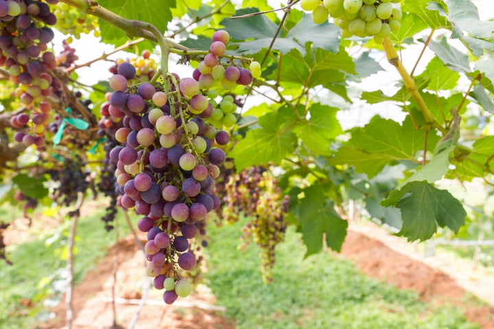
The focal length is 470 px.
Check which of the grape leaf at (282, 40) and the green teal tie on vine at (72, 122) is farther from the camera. green teal tie on vine
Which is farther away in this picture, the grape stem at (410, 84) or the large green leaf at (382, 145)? large green leaf
